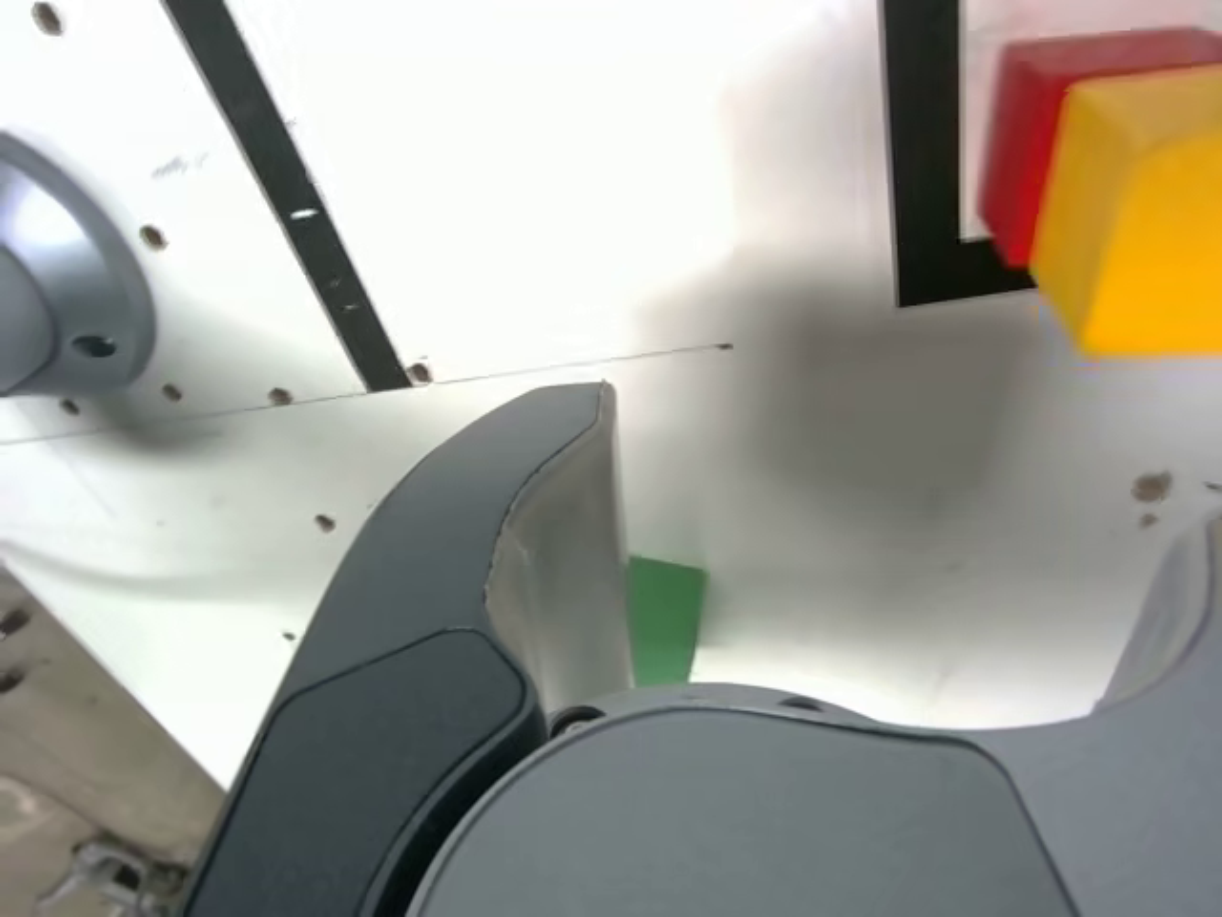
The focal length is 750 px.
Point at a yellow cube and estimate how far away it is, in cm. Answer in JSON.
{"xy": [1127, 262], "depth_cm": 12.8}
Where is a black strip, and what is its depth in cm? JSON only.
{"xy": [218, 52], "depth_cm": 21.6}
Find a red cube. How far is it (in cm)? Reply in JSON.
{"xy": [1037, 75], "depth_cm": 15.4}
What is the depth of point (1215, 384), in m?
0.217
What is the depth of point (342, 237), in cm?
24.5
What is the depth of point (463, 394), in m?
0.275
